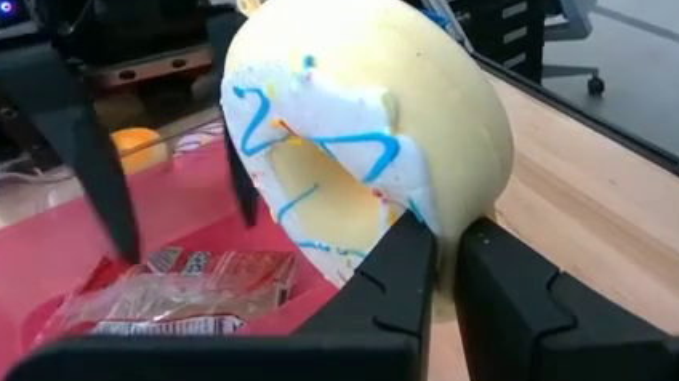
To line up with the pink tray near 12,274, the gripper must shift left.
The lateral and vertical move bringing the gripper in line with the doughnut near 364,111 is two centimetres left and three centimetres up.
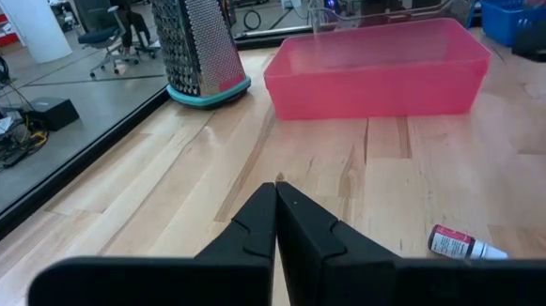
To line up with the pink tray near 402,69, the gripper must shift right.
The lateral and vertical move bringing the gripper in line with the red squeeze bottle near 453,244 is thirteen centimetres right and eight centimetres down.
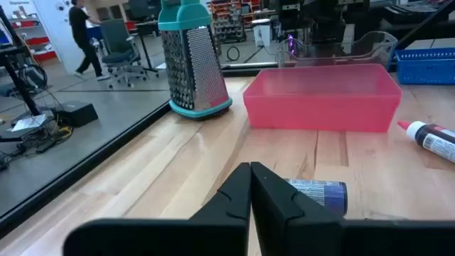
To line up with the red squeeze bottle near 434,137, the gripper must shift right.
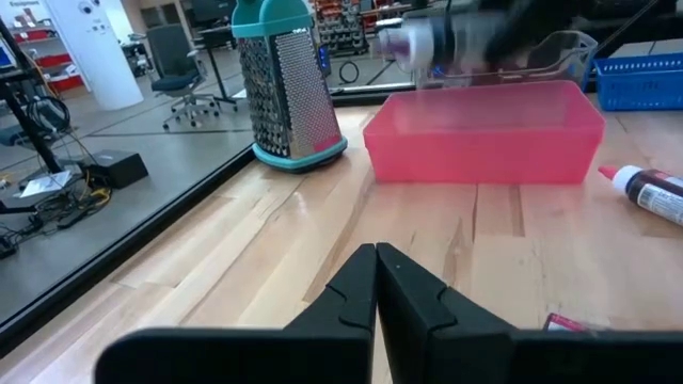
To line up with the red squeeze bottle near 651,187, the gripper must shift right.
